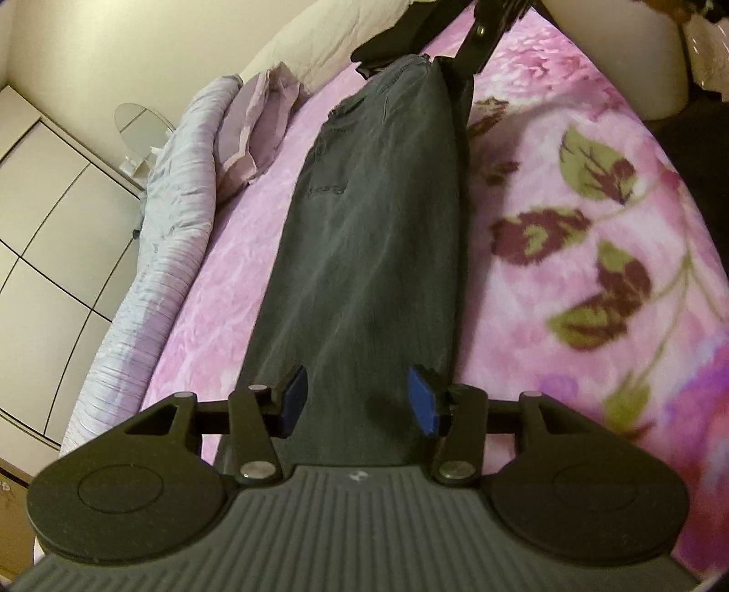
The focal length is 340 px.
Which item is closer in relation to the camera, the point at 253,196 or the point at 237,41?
the point at 253,196

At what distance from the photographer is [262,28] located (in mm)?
943

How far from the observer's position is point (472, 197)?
214 millimetres

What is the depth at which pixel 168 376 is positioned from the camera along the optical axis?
52.7 cm

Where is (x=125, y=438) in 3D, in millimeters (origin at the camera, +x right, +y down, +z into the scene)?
(-56, 35, 61)

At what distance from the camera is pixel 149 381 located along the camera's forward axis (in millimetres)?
601

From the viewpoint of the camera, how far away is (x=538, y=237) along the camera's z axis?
161mm

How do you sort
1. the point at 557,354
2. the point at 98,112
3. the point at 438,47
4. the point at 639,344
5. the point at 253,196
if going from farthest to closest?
the point at 98,112 > the point at 253,196 > the point at 438,47 > the point at 557,354 > the point at 639,344

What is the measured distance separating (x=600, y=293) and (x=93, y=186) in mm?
2487

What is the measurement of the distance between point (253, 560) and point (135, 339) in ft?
2.413

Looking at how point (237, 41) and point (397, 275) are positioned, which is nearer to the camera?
point (397, 275)

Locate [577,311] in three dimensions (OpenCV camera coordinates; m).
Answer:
(0.093, 0.008, 0.127)

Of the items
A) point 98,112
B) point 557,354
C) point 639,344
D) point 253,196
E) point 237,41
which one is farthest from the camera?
point 98,112

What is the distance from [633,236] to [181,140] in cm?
106.5

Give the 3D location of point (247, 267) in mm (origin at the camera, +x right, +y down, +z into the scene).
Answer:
(-182, -40, 515)

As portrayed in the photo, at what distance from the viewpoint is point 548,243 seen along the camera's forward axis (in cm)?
15.5

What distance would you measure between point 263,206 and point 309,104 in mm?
549

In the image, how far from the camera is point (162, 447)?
0.061 meters

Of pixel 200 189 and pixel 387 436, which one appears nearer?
pixel 387 436

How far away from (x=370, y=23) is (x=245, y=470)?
3.525 feet

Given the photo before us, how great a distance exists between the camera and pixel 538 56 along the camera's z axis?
0.252 metres

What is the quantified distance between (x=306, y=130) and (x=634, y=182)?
79.7cm

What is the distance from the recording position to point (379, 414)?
6.15 inches
